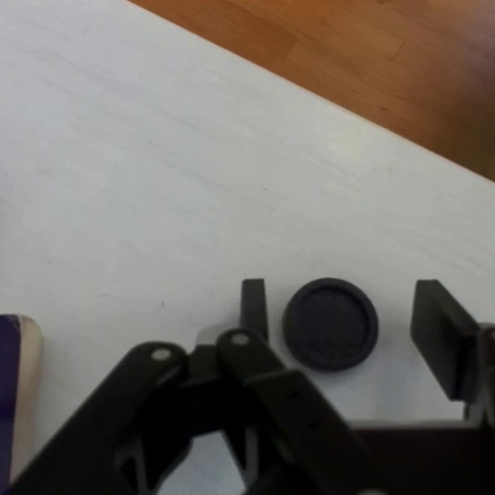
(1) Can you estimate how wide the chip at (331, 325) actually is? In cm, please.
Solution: 3.2
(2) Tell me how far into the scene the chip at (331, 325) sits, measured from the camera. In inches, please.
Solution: 6.7
